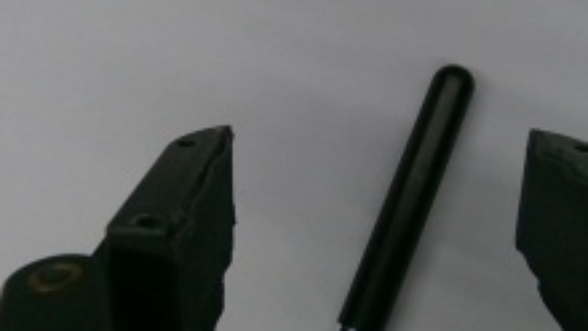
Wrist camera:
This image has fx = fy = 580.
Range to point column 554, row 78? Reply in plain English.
The distance from the camera to point column 554, row 78 is 15.4 centimetres.
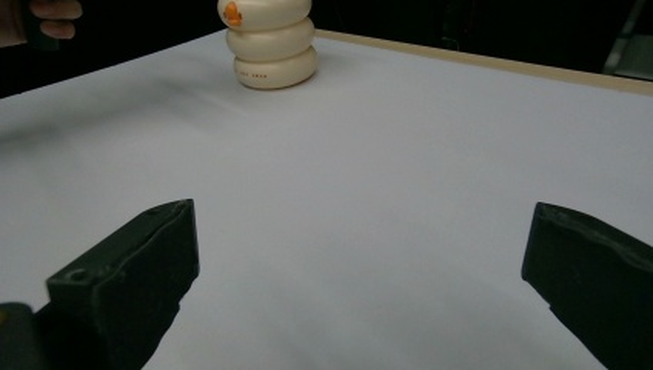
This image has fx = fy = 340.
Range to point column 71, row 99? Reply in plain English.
The distance from the camera to point column 71, row 99 is 43.1 centimetres.
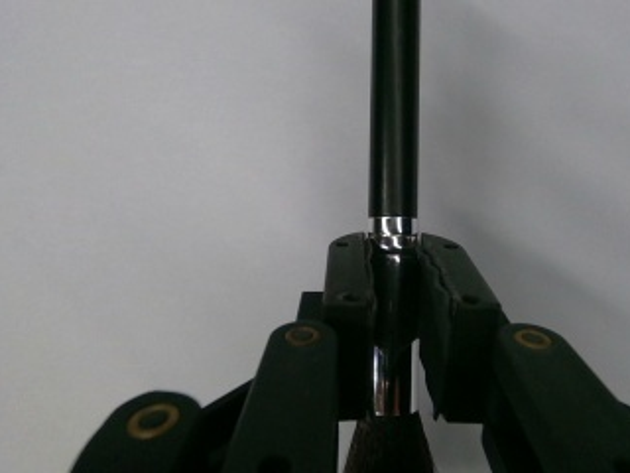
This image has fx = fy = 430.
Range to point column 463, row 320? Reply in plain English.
The distance from the camera to point column 463, row 320 is 6.7 centimetres.
